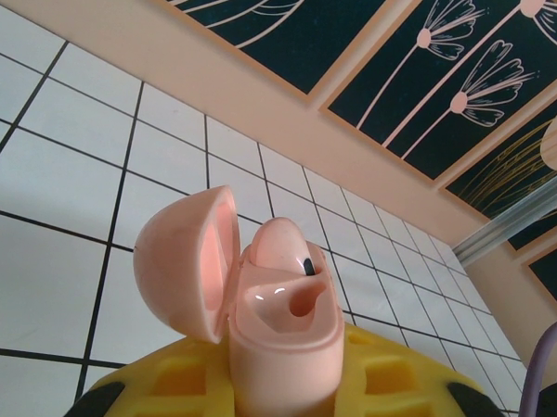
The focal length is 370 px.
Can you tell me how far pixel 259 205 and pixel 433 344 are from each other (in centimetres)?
33.2

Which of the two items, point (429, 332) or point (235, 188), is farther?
point (429, 332)

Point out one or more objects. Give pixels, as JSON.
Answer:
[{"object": "salmon-pink charging case", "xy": [284, 333]}]

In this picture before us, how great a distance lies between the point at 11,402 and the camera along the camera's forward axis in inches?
7.81

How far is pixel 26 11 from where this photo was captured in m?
0.434

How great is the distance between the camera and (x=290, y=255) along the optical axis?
0.264 feet

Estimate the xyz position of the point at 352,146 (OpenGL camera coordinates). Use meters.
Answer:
(0.132, 0.110, -0.660)

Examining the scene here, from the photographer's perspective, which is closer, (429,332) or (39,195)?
(39,195)

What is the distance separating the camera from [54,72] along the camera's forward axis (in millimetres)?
404

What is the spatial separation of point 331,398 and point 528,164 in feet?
2.911

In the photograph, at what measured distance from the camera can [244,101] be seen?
0.563 metres

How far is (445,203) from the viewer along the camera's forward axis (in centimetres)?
81.7

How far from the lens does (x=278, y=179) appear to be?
1.890ft

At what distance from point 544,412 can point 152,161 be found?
394 millimetres

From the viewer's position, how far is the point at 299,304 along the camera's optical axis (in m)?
0.076

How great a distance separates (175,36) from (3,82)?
21.5 centimetres

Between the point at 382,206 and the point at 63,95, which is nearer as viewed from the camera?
the point at 63,95

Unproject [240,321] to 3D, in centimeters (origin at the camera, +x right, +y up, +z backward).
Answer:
(-0.7, -2.0, -6.3)
